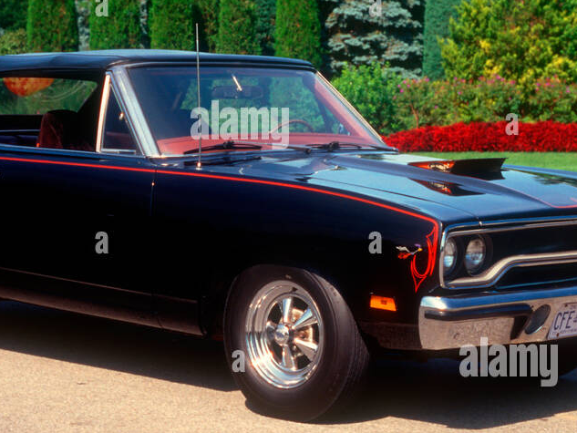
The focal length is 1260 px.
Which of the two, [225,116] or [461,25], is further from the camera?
[461,25]

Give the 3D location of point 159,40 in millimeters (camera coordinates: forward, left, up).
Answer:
(46137, 4758, 6470)

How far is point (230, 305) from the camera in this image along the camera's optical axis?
6183 mm

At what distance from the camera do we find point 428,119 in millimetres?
31652

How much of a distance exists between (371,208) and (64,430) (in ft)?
5.79

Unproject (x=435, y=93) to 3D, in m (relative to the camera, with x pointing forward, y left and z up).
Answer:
(31.90, -3.69, 3.10)

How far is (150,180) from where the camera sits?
21.4 ft

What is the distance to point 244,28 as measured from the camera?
46.1 meters

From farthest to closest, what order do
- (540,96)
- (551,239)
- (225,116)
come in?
1. (540,96)
2. (225,116)
3. (551,239)

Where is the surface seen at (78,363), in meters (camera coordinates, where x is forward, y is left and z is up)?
(7.51, 1.25, -0.87)

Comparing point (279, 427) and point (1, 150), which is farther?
point (1, 150)

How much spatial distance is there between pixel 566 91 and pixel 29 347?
2587 centimetres

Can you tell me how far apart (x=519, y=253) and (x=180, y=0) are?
1646 inches

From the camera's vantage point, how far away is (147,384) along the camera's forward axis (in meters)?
6.96

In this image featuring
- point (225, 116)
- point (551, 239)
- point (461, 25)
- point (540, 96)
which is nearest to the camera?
point (551, 239)

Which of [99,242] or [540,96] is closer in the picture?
[99,242]

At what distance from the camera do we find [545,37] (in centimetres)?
4006

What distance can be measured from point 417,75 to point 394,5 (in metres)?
3.18

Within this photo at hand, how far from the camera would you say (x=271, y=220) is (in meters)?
5.95

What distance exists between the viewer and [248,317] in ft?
20.1

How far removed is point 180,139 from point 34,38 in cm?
4151

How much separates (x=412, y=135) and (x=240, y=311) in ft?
72.0

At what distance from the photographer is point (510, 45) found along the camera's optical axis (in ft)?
125
